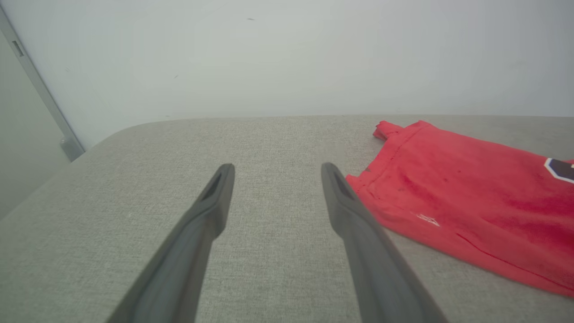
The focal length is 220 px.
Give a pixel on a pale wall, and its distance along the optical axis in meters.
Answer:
(287, 54), 0.519 meters

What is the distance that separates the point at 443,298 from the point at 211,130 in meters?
0.372

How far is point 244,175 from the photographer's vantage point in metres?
0.270

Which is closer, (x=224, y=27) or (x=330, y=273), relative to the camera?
(x=330, y=273)

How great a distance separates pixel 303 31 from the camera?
490mm

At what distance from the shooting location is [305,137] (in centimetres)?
34.6

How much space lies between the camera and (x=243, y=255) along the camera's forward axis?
0.612 feet

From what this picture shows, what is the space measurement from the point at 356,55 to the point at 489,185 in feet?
1.317

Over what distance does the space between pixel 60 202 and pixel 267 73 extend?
1.490 feet

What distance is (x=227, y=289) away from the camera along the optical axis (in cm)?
16.6

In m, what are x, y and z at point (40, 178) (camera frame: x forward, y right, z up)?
(0.596, -0.709, -0.069)

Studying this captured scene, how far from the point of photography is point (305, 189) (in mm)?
244

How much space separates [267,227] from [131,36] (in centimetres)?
58.5

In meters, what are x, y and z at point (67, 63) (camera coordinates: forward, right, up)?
(0.558, -0.586, 0.243)

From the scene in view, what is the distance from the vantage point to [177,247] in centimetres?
6.4

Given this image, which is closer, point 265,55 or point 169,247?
point 169,247

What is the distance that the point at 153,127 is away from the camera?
426 mm
